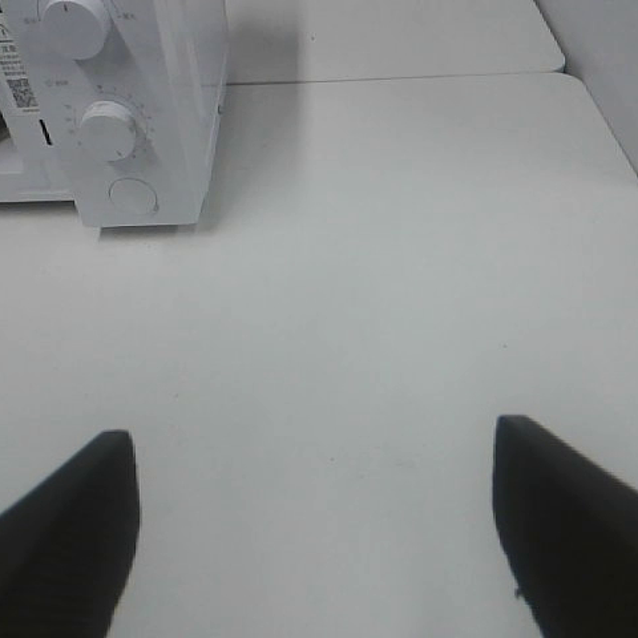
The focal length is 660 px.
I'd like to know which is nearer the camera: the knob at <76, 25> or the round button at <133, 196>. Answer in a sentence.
Between the knob at <76, 25> and the round button at <133, 196>, the one that comes first in depth is the knob.
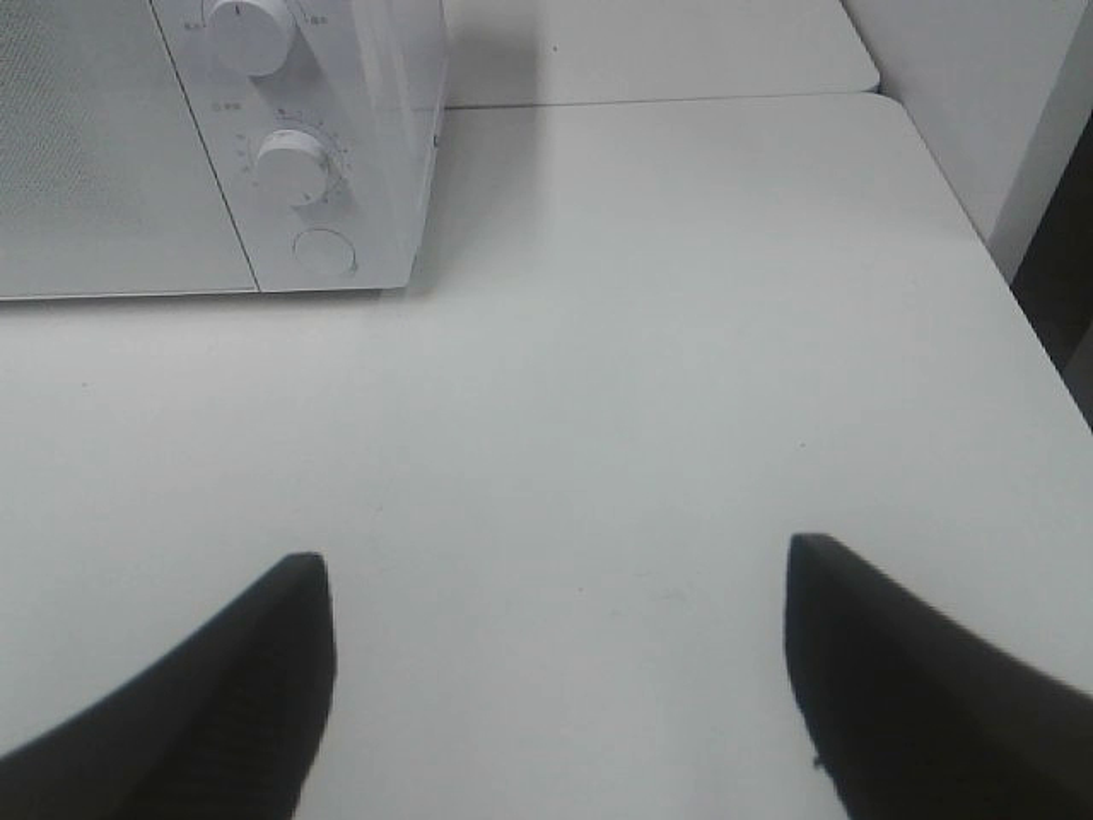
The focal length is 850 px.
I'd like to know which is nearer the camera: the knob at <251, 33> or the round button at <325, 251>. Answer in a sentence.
Between the knob at <251, 33> and the round button at <325, 251>, the one that comes first in depth is the knob.
